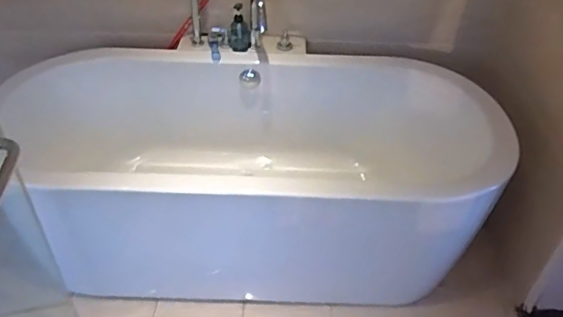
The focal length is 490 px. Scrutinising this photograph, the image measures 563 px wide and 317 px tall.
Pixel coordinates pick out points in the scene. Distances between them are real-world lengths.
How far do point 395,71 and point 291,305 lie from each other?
0.853 metres

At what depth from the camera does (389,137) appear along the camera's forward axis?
5.518 ft

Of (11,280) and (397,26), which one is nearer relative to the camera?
(11,280)

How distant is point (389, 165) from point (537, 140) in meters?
0.478

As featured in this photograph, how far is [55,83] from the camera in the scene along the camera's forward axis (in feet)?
5.033

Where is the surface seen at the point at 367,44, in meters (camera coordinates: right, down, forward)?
(0.326, -0.432, 1.820)

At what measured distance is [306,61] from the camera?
5.617 ft

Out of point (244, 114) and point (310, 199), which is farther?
point (244, 114)

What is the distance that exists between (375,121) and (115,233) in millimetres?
929

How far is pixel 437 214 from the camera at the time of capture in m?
1.298

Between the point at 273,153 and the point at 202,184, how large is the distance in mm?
482

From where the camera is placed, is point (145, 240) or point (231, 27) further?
point (231, 27)

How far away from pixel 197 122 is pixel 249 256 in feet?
1.721

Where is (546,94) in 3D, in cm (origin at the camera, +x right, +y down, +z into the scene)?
(83.1, -20.2, 153.3)

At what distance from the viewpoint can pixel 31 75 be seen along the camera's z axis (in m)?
1.483

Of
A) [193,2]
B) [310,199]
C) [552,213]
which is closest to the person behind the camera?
[310,199]

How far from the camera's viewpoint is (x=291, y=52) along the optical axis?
1.763 meters

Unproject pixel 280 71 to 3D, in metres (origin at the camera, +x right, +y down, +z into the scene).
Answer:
(-0.005, -0.306, 1.695)

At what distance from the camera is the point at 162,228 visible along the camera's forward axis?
1.476 m

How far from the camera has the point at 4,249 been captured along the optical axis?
5.241 ft

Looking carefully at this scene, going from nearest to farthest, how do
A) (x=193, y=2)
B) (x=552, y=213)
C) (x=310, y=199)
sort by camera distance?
(x=310, y=199) < (x=552, y=213) < (x=193, y=2)

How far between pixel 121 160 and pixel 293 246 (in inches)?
28.21

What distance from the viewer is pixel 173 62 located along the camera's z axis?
5.343ft
